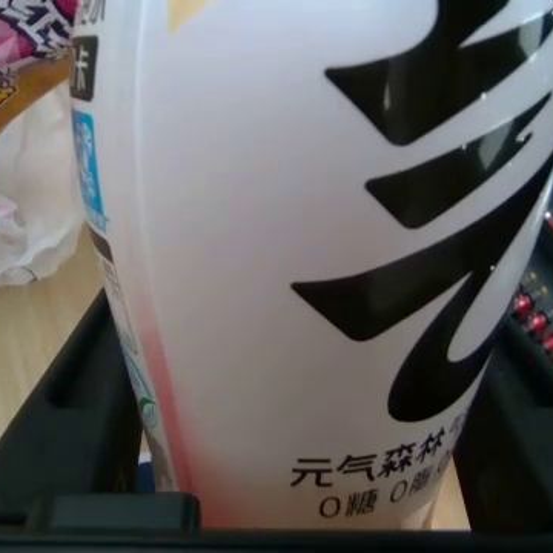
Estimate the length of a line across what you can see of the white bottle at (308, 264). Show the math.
Real span ≈ 5.6 cm
Edge pixels: (105, 264), (526, 264)
Span in pixels = 526 − 105 = 421 px
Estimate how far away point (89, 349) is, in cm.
9.0
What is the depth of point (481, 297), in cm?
6.7
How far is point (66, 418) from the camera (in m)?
0.075
